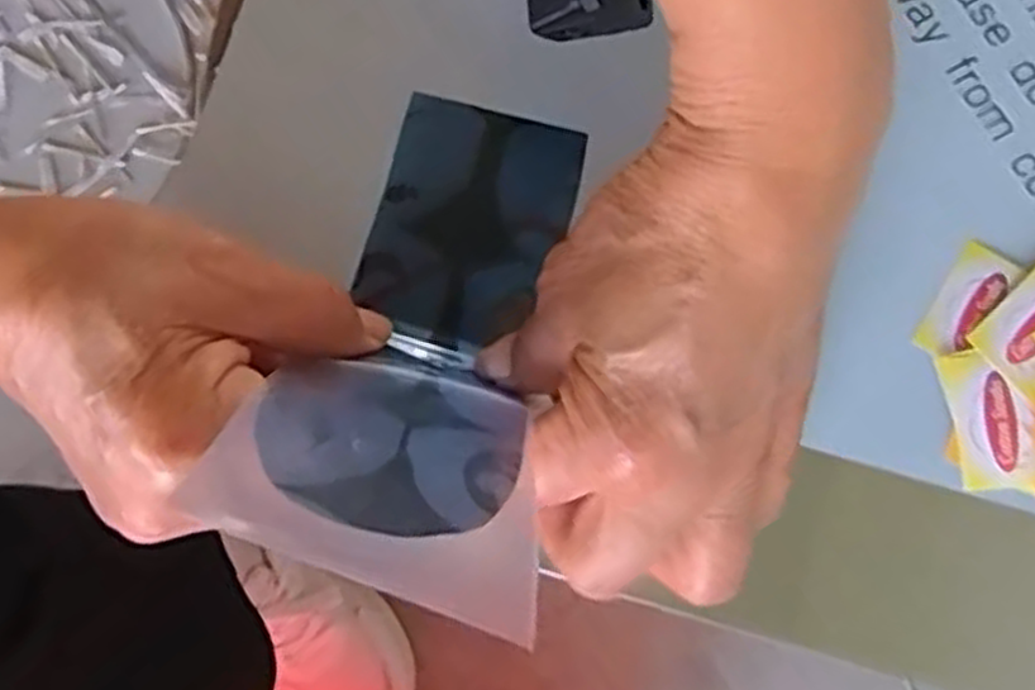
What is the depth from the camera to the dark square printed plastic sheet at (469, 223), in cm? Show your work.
Opposite edges: (508, 113), (437, 340)
Actual span across the line of sight ≈ 7.6 cm
Span in the image = √((508 - 437)² + (340 - 113)²) = 238 px
Focal length ≈ 930 px
Distance = focal length × actual span / span in the image = 930 × 7.6 / 238 = 29.7 cm
